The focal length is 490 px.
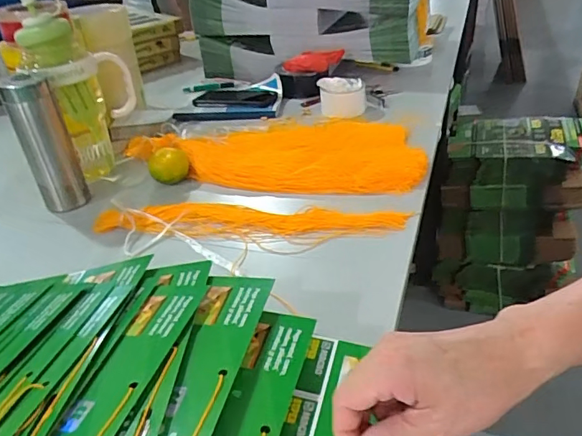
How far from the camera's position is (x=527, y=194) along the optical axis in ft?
4.112

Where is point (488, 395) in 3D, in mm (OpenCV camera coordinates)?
(115, 104, 286)

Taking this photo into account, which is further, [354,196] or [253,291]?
[354,196]

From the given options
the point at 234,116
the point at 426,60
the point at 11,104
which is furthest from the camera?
the point at 426,60

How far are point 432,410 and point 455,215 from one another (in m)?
1.107

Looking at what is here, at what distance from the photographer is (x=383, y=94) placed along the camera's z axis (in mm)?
956

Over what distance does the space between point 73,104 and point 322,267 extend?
0.457 meters

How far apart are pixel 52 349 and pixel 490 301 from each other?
4.264ft

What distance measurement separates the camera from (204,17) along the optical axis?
1107 mm

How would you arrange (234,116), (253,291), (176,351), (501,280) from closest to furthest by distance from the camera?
(176,351)
(253,291)
(234,116)
(501,280)

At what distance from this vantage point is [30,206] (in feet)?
2.355

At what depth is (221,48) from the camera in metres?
1.128

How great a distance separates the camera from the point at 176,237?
2.071 ft

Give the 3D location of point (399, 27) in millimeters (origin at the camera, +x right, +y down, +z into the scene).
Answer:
(209, -369, 950)

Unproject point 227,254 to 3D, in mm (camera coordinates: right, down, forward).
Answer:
(-76, 44, 594)

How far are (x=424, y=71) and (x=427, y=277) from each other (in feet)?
2.016

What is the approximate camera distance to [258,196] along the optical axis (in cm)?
69.9

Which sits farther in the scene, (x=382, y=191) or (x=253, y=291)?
(x=382, y=191)

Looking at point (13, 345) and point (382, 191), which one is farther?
point (382, 191)

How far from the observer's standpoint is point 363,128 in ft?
2.795

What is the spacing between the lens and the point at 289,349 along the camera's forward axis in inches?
15.34

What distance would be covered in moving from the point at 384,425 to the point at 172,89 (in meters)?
0.952

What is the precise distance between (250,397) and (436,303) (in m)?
1.186
